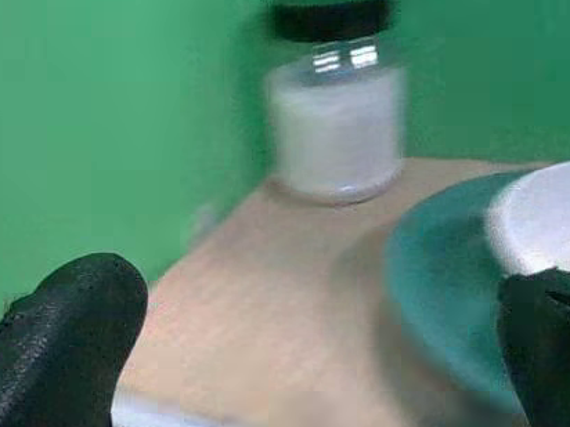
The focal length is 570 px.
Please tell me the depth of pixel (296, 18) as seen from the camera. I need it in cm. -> 37.4 cm
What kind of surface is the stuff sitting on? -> A light tan, wood-coloured tabletop or board set against green walls.
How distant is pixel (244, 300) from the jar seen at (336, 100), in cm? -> 15.5 cm
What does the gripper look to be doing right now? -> It seems to be reaching towards the white item on the teal round plate, with the white item by one finger.
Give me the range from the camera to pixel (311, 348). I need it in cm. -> 30.7 cm
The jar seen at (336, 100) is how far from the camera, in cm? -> 39.7 cm
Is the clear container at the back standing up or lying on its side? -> It's standing upright.
